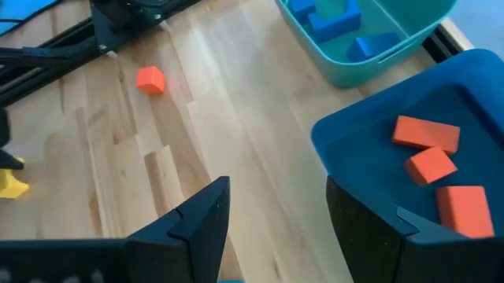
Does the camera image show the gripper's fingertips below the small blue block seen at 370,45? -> yes
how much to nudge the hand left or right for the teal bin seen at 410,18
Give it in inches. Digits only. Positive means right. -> 7.0
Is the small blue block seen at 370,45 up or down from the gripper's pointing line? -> up
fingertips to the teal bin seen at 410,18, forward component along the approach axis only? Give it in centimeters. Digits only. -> 25.0
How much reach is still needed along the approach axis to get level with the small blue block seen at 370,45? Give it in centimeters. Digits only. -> 23.8
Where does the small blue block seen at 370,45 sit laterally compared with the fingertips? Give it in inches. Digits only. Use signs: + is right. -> 5.0
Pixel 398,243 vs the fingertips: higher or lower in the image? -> lower
